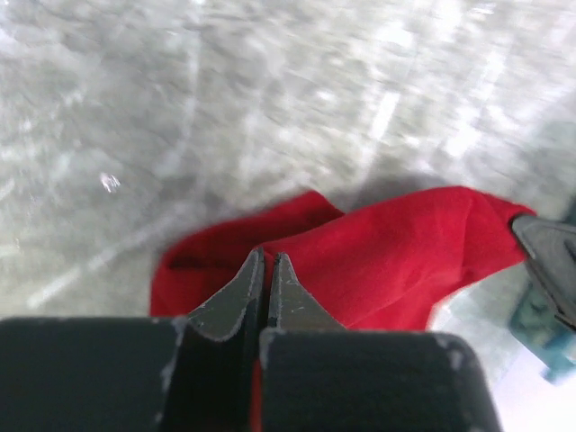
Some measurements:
Measured from the camera, the surface at column 428, row 44 is 220 mm away.
The real-world distance between the surface at column 550, row 72 and the surface at column 170, row 43 is approximately 336 mm.
Comparing how far the surface at column 170, row 43 and the surface at column 548, row 384 are from the camera, the farther is the surface at column 548, row 384.
The surface at column 432, row 36 is at a depth of 220 mm.
The estimated depth of the surface at column 550, row 72 from the camera is 313 mm.
The surface at column 60, row 23 sits 123 mm from the camera.
The surface at column 256, row 263 appears at a camera distance of 126 mm.
